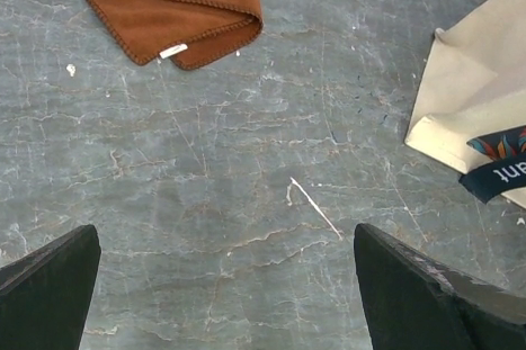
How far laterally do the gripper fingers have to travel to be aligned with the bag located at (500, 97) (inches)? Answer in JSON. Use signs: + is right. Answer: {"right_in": 8.7}
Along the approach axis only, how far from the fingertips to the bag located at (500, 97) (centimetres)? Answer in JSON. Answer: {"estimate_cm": 19.1}
